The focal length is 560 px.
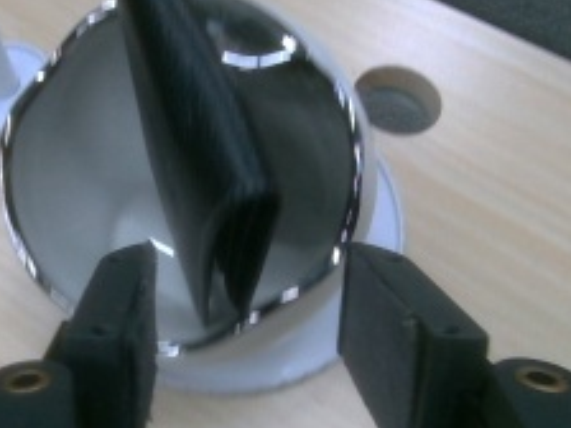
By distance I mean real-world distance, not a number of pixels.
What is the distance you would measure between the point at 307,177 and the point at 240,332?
0.190 feet

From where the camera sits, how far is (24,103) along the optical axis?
0.188 meters

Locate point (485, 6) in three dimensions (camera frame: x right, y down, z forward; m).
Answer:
(0.396, -0.418, 1.222)

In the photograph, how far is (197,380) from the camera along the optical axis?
22.3cm

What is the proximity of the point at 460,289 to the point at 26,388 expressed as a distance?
240 mm

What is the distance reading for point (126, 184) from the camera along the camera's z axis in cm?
23.2

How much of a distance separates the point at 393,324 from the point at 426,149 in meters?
0.237

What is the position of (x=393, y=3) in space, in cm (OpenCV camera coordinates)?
(6.2, -12.3, 34.7)

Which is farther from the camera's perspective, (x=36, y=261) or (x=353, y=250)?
(x=36, y=261)

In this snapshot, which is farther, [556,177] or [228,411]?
[556,177]

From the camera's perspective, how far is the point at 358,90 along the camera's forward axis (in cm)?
32.7

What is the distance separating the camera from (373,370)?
3.54 inches

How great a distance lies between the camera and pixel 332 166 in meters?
0.186

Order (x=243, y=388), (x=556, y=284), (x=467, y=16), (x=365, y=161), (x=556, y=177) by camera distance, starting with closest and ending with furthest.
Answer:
(x=365, y=161) < (x=243, y=388) < (x=556, y=284) < (x=556, y=177) < (x=467, y=16)

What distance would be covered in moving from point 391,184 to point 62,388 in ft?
0.791

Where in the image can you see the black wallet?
(195,136)

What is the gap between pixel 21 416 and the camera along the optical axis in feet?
0.185

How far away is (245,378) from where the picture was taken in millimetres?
225
